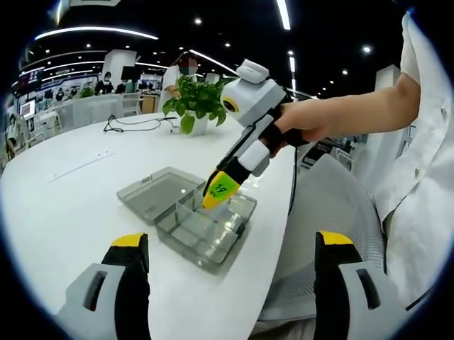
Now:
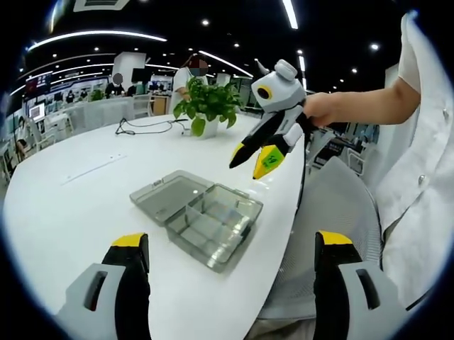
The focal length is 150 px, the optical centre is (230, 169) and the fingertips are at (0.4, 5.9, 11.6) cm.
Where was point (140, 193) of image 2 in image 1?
[128, 191]
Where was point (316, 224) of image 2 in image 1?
[311, 223]
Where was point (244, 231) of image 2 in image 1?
[238, 230]
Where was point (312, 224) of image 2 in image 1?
[306, 223]
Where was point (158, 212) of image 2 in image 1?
[147, 211]
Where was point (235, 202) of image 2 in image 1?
[227, 200]
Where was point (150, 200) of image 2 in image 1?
[139, 197]
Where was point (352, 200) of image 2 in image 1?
[347, 198]
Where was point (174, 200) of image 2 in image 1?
[163, 197]
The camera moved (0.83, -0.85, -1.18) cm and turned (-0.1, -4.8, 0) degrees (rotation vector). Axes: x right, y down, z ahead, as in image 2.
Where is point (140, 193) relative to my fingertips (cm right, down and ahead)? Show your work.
Match in image 1: (128, 191)
Lens distortion: too large to triangulate
Estimated depth ≈ 27.2 cm
Right of the camera ≈ -18.9 cm
Down from the camera ≈ 5.2 cm
From the fingertips = (right, down, depth) − fingertips = (-18.9, 5.2, 27.2) − (0.4, 5.9, 11.6) = (-19.3, -0.7, 15.6) cm
Between the fingers? no
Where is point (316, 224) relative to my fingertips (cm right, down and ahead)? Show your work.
Match in image 1: (311, 223)
Lens distortion: too large to triangulate
Estimated depth ≈ 26.5 cm
Right of the camera ≈ 18.4 cm
Down from the camera ≈ 11.9 cm
From the fingertips = (right, down, depth) − fingertips = (18.4, 11.9, 26.5) − (0.4, 5.9, 11.6) = (18.0, 6.0, 14.9) cm
Between the fingers? no
